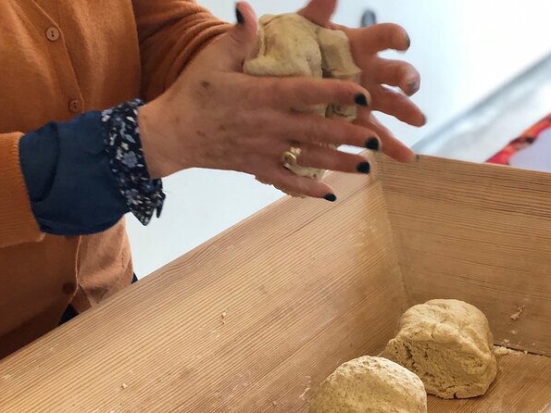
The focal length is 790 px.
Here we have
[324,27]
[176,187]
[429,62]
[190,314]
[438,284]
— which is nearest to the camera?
[324,27]

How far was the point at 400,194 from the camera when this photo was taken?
3.67ft

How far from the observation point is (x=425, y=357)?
997 mm

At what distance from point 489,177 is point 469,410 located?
0.30 metres

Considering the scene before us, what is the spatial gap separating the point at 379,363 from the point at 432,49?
1.88 meters

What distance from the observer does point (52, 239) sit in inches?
34.2

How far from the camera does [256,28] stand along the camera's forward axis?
67 cm

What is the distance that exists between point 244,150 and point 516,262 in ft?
1.72

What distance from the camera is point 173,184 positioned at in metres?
1.75

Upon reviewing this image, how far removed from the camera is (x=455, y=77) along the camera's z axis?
109 inches

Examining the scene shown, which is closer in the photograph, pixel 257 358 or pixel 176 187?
pixel 257 358

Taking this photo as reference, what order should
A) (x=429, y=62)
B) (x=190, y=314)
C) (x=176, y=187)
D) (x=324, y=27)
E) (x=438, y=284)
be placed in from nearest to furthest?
1. (x=324, y=27)
2. (x=190, y=314)
3. (x=438, y=284)
4. (x=176, y=187)
5. (x=429, y=62)

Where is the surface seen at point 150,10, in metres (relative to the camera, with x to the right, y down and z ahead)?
(-0.15, -0.23, 0.94)

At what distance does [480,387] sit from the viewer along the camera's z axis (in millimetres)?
957

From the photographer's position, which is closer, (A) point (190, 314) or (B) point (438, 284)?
(A) point (190, 314)

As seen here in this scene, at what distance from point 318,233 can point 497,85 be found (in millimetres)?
2191

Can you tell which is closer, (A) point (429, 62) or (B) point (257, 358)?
(B) point (257, 358)

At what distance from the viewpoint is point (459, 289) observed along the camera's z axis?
1.09 m

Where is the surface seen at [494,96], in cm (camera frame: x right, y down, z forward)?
(84, -42, 304)

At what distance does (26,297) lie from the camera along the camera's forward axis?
0.88 meters

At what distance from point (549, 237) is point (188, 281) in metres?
0.46

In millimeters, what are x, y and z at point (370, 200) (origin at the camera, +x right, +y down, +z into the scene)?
(136, -9, 1121)

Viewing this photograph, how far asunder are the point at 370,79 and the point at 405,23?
5.82 ft
